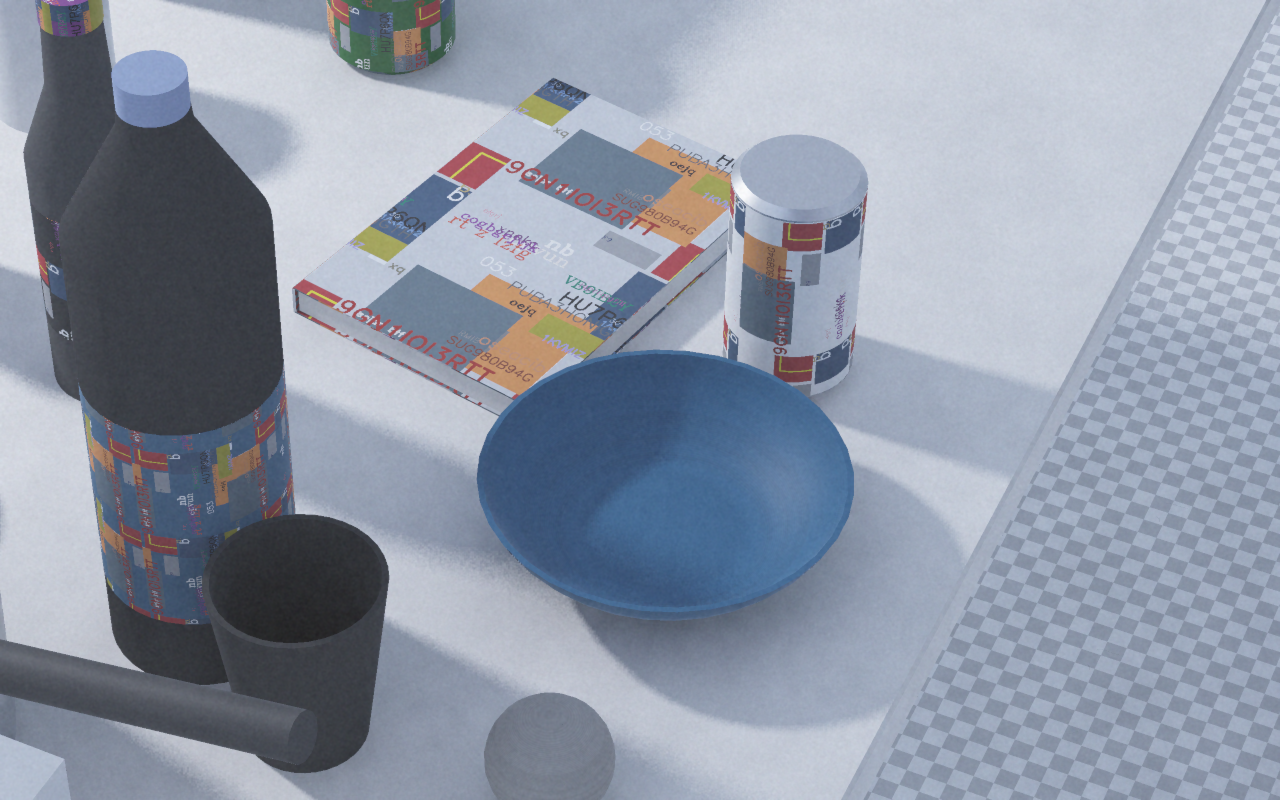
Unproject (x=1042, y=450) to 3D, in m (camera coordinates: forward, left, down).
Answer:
(1.578, -0.202, 0.025)

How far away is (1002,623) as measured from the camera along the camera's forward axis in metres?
2.434

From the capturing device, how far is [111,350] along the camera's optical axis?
1.293m

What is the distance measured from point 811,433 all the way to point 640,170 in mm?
234

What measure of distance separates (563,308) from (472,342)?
53 millimetres

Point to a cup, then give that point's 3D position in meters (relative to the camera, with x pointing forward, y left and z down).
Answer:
(299, 603), at (1.397, 0.151, 0.090)

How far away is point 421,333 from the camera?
5.176 feet

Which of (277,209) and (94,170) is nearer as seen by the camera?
(94,170)

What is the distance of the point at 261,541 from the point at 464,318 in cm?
25.0

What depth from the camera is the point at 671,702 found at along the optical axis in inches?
55.95

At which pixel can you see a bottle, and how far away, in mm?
[173, 362], 1291 mm

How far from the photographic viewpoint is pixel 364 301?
5.232 feet

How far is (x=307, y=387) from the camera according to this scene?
1.572 metres

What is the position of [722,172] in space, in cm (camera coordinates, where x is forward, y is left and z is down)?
(167.8, -4.4, -12.1)

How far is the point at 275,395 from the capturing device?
1.343m

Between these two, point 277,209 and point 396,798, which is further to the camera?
point 277,209

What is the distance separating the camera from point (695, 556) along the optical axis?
1484 millimetres

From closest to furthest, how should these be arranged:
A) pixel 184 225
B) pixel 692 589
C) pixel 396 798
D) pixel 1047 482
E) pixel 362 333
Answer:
pixel 184 225
pixel 396 798
pixel 692 589
pixel 362 333
pixel 1047 482

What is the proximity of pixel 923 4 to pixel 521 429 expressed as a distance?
0.457 metres
